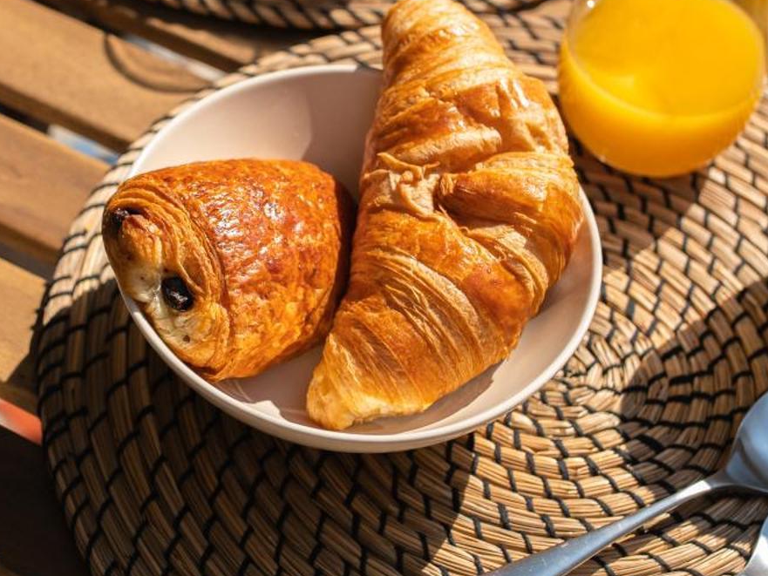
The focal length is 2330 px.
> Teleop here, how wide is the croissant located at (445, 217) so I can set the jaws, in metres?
About 0.074 metres.
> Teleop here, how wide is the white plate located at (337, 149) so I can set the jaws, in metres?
About 0.156 metres.
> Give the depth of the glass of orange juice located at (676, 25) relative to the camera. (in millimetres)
About 902 millimetres.
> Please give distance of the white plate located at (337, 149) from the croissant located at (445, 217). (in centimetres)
About 9.6 centimetres.
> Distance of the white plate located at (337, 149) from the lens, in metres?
About 0.879 metres.
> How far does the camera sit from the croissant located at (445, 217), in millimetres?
About 792 millimetres.
